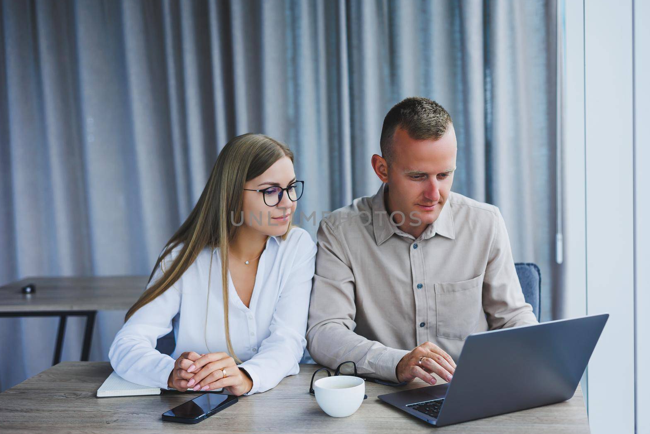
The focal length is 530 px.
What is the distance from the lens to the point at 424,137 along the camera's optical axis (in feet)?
4.68

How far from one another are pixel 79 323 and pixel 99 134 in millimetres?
1078

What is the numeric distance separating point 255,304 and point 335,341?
0.28 meters

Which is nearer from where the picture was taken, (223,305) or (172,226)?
(223,305)

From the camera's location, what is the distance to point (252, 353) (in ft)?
4.89

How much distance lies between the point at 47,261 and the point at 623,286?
2909 millimetres

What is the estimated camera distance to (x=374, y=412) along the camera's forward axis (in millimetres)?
1031

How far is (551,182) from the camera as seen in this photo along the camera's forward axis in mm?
2514

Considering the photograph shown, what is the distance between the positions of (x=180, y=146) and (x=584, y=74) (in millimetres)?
1997

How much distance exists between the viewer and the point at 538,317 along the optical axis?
1733 millimetres

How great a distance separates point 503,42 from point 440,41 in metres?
0.30

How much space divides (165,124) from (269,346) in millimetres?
1957

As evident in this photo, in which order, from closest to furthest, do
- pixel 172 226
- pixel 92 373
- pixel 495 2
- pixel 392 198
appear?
1. pixel 92 373
2. pixel 392 198
3. pixel 495 2
4. pixel 172 226

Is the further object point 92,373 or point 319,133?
point 319,133

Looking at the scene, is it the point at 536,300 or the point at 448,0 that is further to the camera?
the point at 448,0

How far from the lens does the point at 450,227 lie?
63.0 inches

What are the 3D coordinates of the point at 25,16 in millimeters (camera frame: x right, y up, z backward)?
(-1682, 1125, -2990)

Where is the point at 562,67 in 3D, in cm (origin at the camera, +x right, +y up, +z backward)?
(110, 69, -246)

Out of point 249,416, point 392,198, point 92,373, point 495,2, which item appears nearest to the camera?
point 249,416

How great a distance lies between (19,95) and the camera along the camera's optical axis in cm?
301

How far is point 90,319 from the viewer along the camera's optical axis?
233 centimetres

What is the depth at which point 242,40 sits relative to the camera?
2.76 metres

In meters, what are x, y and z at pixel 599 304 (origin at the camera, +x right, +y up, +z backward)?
(0.94, -0.30, -1.83)
